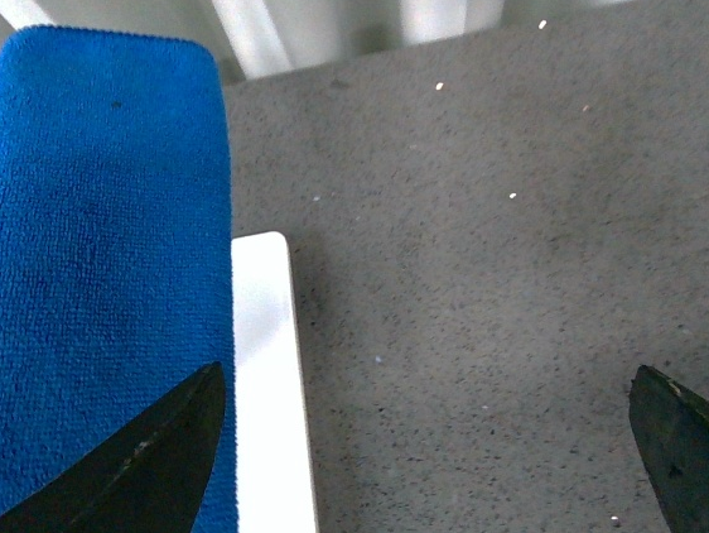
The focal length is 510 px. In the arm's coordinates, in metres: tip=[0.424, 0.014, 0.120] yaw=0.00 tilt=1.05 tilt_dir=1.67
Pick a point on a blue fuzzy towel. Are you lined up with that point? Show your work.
Blue fuzzy towel: at (102, 303)
Where the gripper would land if it went straight down: (442, 501)
Offset right in the image ≈ -0.113 m
Offset up in the image ≈ 0.047 m
Image right, in the arm's axes = (cos(yaw), sin(yaw)) = (cos(0.00), sin(0.00)) = (1.000, 0.000)
Image up, in the arm's axes = (-sin(yaw), cos(yaw)) = (0.000, 1.000)
Move = offset right × image right + offset up × image up = -0.113 × (1.000, 0.000) + 0.047 × (0.000, 1.000) = (-0.113, 0.047) m
Goal = tip + move = (0.424, 0.014) + (-0.113, 0.047) = (0.311, 0.061) m
Length of the move = √((-0.113)² + 0.047²) = 0.122 m
Lined up (within 0.02 m)? 0.122 ≥ 0.02, so no
